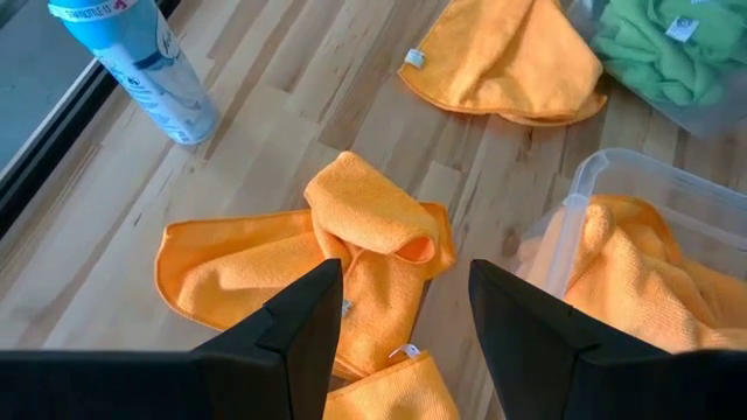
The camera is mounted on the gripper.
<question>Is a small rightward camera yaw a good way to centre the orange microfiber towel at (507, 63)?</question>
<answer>yes</answer>
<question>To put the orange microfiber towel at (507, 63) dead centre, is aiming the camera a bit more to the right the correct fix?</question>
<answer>yes</answer>
